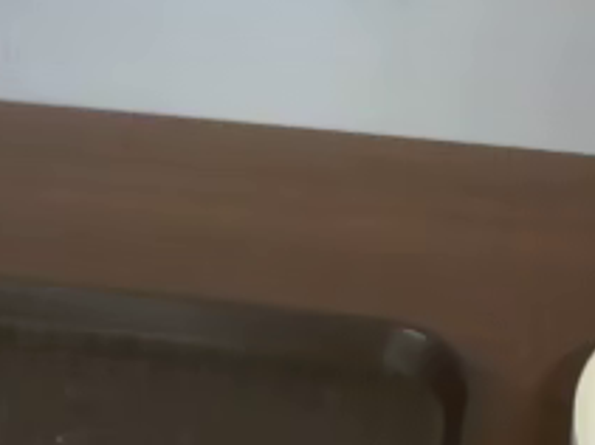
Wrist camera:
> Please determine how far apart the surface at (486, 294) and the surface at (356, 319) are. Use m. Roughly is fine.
From the surface at (486, 294) to the surface at (356, 319) it is 0.08 m.
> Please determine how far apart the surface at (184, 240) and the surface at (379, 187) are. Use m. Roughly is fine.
From the surface at (184, 240) to the surface at (379, 187) it is 0.13 m.
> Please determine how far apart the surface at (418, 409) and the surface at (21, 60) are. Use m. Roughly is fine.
From the surface at (418, 409) to the surface at (21, 60) it is 0.42 m.
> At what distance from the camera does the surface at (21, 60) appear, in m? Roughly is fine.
The surface at (21, 60) lies at roughly 0.67 m from the camera.
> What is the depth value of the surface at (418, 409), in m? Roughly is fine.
The distance between the lens and the surface at (418, 409) is 0.38 m.
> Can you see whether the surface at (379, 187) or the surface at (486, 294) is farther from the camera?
Between the surface at (486, 294) and the surface at (379, 187), the one that lies farther from the camera is the surface at (379, 187).
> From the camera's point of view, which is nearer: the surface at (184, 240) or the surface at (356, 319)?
Of the surface at (356, 319) and the surface at (184, 240), the one nearer the lens is the surface at (356, 319).
